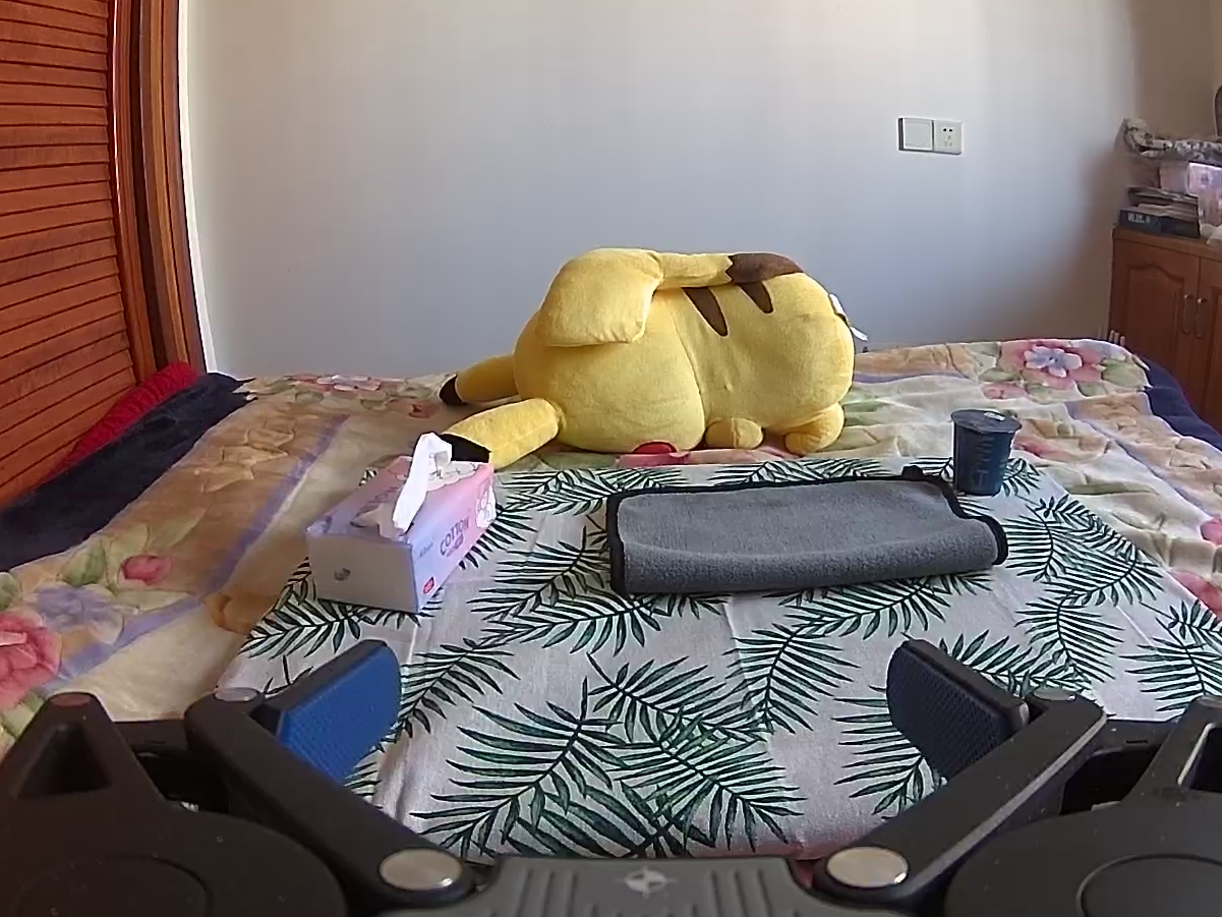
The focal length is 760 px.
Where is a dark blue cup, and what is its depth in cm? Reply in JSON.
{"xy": [985, 451], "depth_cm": 62.8}
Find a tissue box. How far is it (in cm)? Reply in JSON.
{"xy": [410, 543], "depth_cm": 46.3}
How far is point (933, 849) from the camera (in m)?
0.06
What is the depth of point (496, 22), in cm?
151.8
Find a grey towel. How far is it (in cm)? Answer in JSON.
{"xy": [802, 532], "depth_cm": 56.1}
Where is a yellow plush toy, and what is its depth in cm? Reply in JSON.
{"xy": [675, 369], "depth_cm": 79.0}
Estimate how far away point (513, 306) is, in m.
1.77
